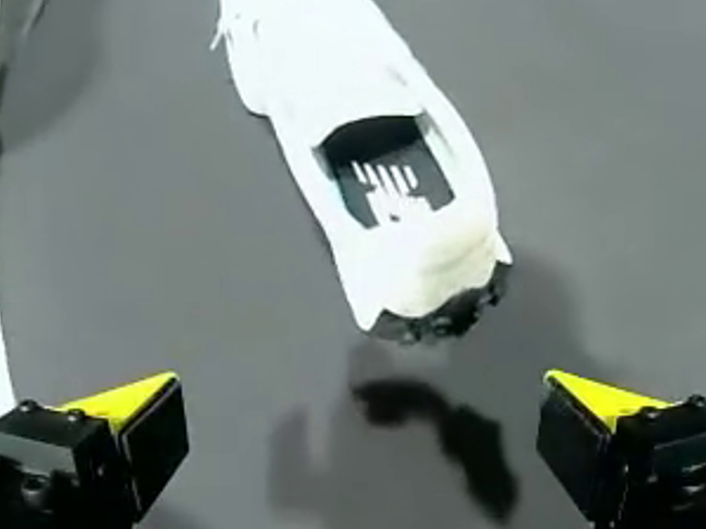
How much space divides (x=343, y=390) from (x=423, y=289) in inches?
4.29

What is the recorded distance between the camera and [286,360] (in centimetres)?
29.2

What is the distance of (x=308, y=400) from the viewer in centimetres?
28.5

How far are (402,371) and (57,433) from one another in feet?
0.729

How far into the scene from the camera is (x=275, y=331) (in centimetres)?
29.7

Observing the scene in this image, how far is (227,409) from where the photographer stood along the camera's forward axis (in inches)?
11.44

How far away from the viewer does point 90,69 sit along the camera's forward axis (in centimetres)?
37.8

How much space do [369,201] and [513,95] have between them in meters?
0.134

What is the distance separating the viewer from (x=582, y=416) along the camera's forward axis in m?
0.094

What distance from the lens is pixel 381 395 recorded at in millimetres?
278

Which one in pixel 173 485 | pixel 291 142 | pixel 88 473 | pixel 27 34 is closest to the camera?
pixel 88 473

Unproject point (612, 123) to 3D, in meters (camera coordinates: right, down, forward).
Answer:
(0.173, -0.089, 0.291)

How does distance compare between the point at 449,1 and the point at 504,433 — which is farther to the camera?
the point at 449,1

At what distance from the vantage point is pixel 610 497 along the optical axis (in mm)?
79

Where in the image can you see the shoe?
[367, 133]

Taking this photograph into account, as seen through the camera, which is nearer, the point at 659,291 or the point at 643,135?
the point at 659,291

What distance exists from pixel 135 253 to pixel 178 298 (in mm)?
49

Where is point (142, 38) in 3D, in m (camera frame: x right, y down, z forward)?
(-0.184, -0.190, 0.374)
